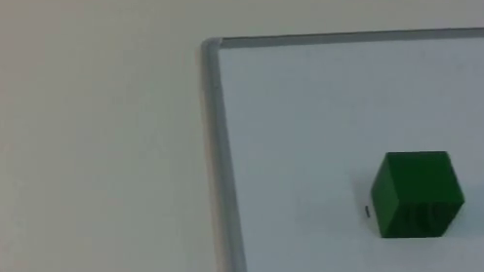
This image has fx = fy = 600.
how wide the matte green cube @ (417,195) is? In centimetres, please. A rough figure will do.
roughly 7 centimetres
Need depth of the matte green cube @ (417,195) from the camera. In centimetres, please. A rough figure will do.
44 centimetres from the camera.
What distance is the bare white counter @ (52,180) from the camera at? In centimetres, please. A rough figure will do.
Roughly 50 centimetres from the viewpoint.
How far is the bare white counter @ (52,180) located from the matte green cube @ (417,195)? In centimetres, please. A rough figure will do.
29 centimetres
